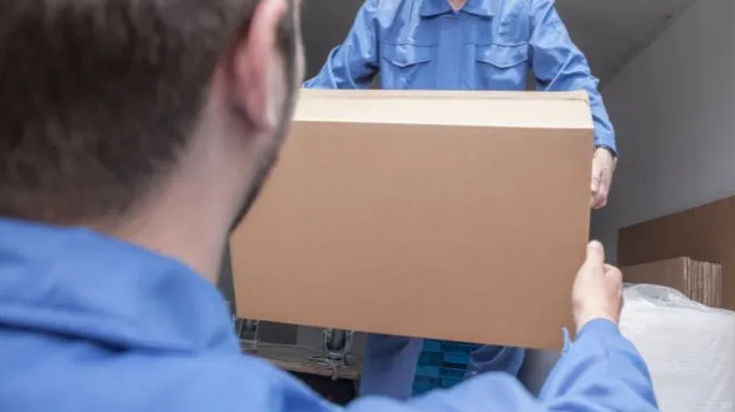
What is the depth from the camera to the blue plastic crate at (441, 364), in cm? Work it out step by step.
Edge pixels: (413, 395), (477, 346)
Physical span parallel to the image plane ≈ 17.2 cm
Span in the image = √((477 - 413)² + (395 - 346)²) = 81 px
Focal length ≈ 780 px
Depth = focal length × physical span / span in the image = 780 × 17.2 / 81 = 165.6 cm
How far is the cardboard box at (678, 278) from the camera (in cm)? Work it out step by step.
Edge pixels: (621, 267), (721, 288)
Physical span parallel to the image plane ≈ 22.2 cm
Span in the image = √((721 - 621)² + (288 - 267)²) = 102 px
Depth = focal length × physical span / span in the image = 780 × 22.2 / 102 = 169.8 cm
